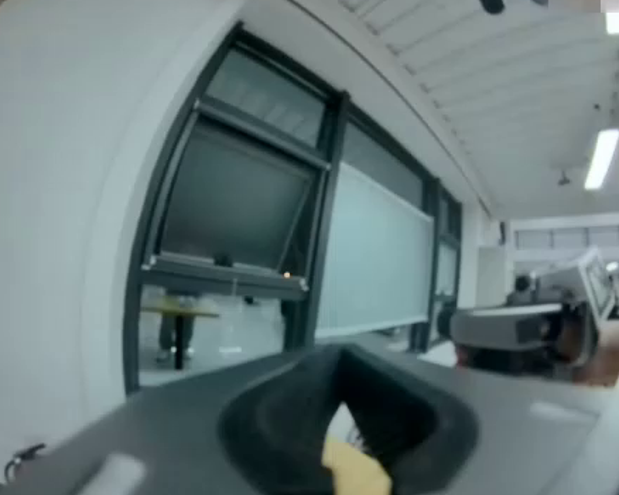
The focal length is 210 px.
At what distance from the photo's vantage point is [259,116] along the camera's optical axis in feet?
4.100

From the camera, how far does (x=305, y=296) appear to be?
123.6cm

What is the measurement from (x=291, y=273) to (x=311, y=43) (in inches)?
59.34

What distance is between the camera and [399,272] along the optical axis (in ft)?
6.114

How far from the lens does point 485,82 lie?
1.109 metres

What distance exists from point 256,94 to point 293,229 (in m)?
0.945

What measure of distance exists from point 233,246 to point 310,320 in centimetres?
62.0

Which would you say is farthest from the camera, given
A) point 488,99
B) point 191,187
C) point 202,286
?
point 488,99

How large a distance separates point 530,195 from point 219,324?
4.650 meters

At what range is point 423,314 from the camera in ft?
6.978

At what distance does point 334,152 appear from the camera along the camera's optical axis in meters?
1.305

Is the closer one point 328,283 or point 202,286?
point 202,286

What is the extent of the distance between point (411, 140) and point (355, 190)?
0.938 metres

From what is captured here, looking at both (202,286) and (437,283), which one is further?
(437,283)

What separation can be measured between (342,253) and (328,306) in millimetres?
379

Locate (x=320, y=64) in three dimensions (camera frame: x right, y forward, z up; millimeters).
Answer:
(36, 1208, 1282)

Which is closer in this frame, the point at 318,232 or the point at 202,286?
the point at 202,286

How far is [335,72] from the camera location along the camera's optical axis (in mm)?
1255

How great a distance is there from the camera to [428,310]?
2.128 meters

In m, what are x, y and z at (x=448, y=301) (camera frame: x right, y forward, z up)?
(1.862, 2.478, -0.765)

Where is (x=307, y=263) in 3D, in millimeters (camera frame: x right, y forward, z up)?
(-13, 1239, -95)

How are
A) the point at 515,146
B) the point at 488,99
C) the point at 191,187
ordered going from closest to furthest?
the point at 191,187
the point at 488,99
the point at 515,146

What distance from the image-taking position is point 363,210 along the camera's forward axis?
1610 mm
